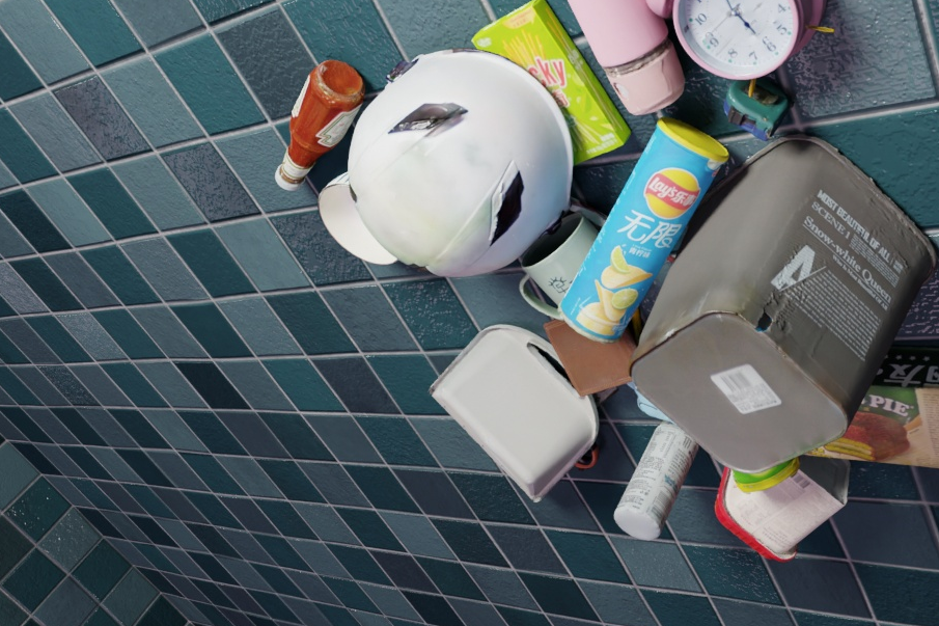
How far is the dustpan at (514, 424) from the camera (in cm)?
125.7
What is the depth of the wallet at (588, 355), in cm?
109.5
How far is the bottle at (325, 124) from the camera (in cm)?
107.3
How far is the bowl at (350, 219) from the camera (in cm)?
110.6
